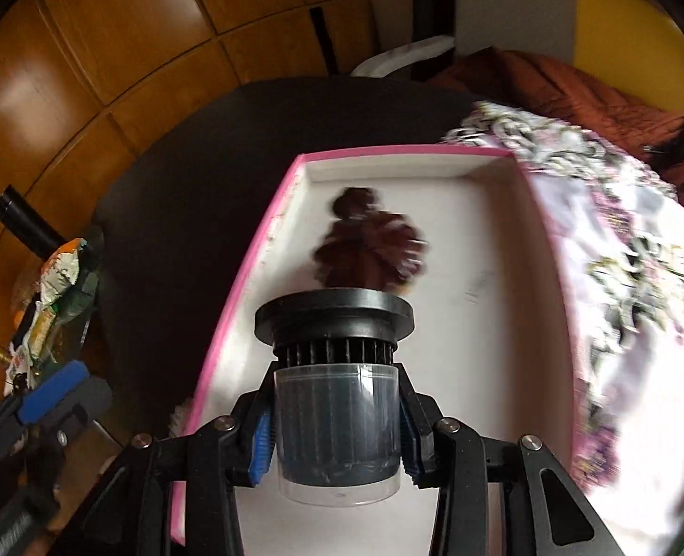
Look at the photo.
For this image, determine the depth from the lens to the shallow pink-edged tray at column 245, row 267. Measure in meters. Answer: 0.171 m
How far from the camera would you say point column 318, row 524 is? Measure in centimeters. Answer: 10.6 cm
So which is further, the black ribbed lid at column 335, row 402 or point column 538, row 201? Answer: point column 538, row 201
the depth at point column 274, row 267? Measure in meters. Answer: 0.197 m
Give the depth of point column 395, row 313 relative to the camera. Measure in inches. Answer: 3.3 in
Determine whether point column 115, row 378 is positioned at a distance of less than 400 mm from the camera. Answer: yep
